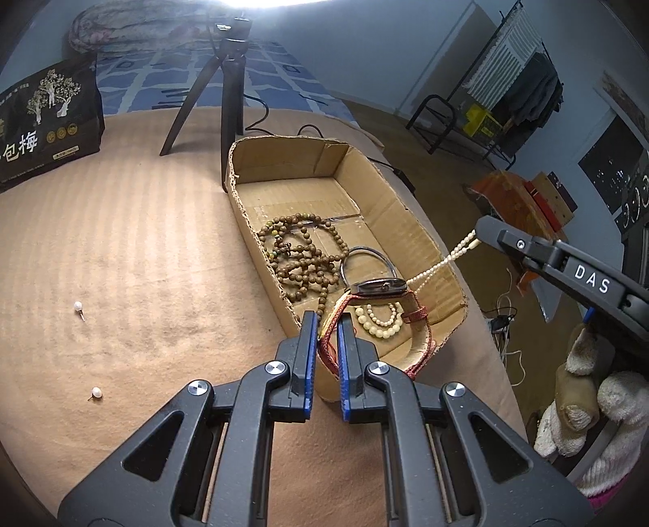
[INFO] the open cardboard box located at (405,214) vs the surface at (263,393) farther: The open cardboard box located at (405,214).
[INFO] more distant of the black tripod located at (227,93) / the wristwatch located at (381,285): The black tripod.
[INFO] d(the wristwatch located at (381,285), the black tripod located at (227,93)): 248mm.
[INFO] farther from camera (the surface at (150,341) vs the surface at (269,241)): The surface at (269,241).
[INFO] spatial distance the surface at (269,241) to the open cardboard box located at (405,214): 155mm.
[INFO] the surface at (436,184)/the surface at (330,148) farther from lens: The surface at (436,184).
